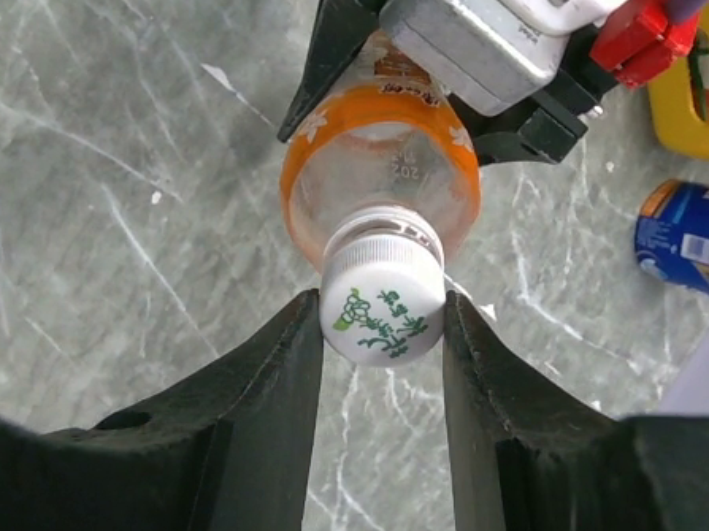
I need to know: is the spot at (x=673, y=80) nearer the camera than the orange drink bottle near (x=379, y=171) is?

no

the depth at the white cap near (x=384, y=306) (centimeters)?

roughly 13.7 cm

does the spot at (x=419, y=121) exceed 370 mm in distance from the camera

no

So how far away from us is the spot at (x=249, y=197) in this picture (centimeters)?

roughly 43.3 cm

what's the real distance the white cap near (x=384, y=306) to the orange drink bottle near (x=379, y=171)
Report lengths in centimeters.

roughly 5.0 cm

